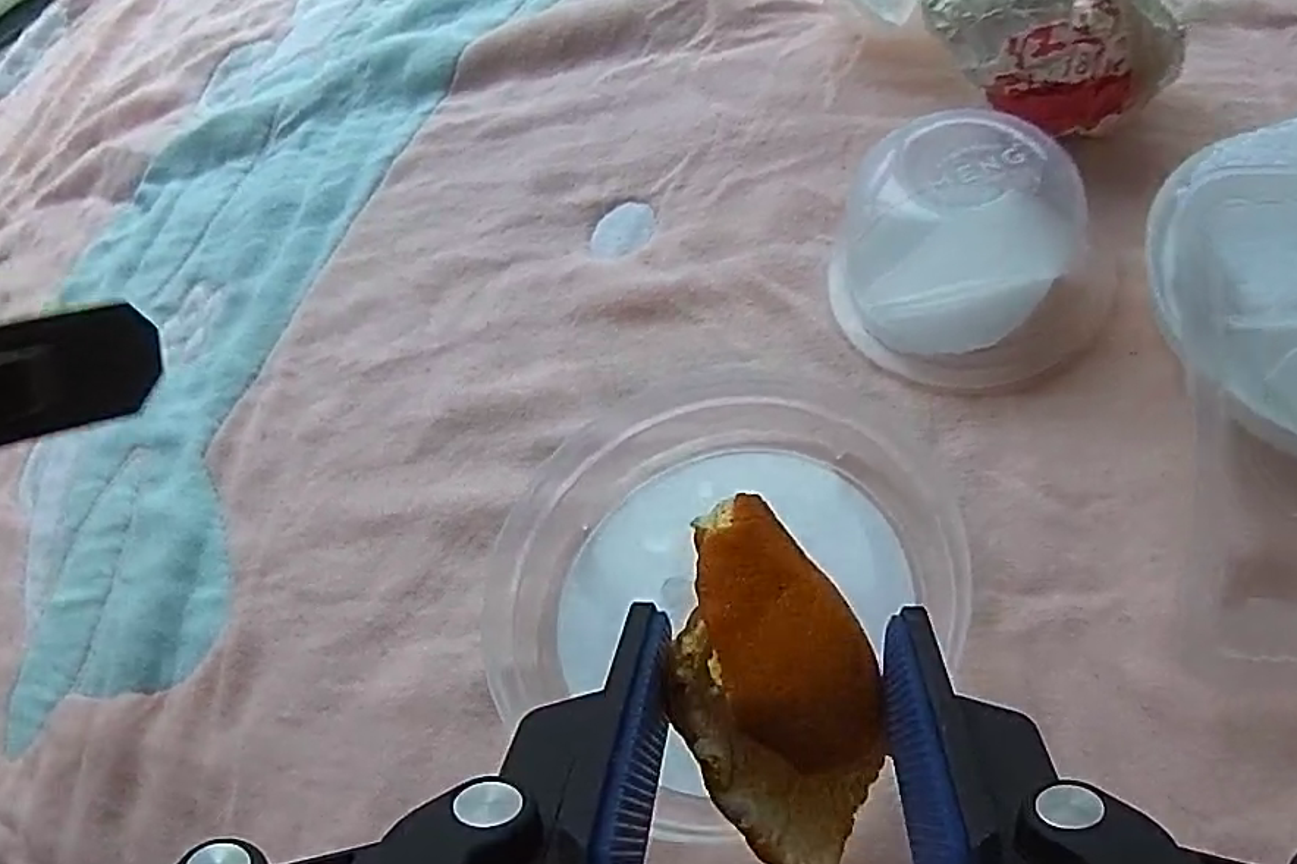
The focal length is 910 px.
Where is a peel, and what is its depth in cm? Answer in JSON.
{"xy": [778, 676], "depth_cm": 11.3}
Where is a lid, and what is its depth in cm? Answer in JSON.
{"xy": [536, 559], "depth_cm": 19.5}
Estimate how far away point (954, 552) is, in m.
0.18
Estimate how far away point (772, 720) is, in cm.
11.2
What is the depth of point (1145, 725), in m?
0.15
